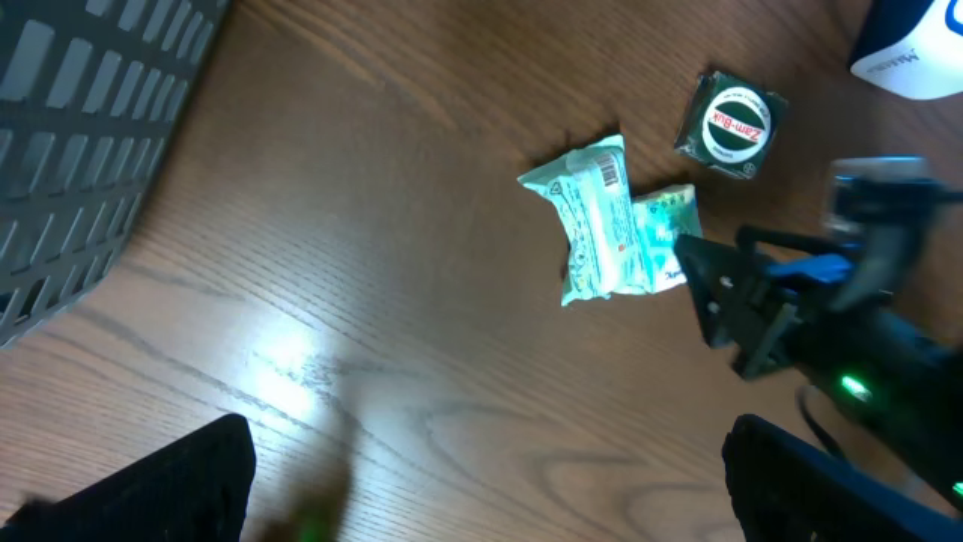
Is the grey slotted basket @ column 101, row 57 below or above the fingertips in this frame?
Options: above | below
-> above
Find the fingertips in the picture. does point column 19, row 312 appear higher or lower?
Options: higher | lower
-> higher
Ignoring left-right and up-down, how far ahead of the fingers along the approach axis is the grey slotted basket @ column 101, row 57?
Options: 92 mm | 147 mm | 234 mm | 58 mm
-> 147 mm
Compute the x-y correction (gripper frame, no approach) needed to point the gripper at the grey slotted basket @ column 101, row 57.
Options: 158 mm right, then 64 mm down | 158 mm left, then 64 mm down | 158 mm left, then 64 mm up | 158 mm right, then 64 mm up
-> 158 mm left, then 64 mm up
